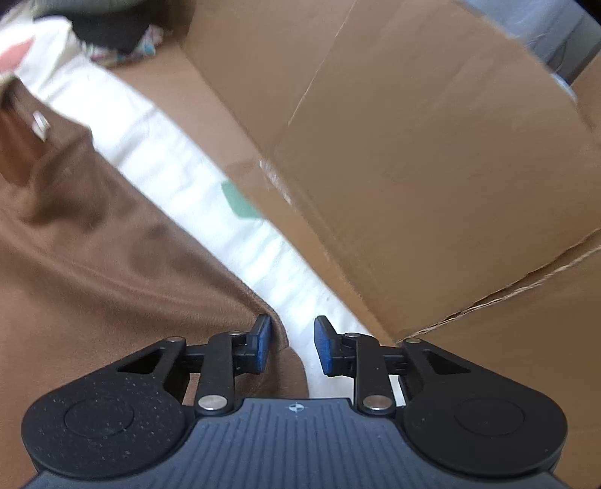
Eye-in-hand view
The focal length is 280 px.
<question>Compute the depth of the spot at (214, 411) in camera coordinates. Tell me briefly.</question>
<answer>Looks like 5 centimetres.</answer>
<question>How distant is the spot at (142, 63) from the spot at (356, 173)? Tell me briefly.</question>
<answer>Close to 35 centimetres.</answer>
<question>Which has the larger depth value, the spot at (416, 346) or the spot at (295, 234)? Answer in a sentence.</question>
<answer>It's the spot at (295, 234).</answer>
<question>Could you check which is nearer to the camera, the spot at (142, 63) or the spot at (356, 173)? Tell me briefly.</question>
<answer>The spot at (356, 173), it seems.</answer>
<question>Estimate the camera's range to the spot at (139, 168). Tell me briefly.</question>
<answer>About 18 centimetres from the camera.</answer>
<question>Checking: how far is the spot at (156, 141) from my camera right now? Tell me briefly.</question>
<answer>20 centimetres.</answer>
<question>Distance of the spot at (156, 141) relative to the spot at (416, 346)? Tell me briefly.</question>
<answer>Approximately 23 centimetres.</answer>
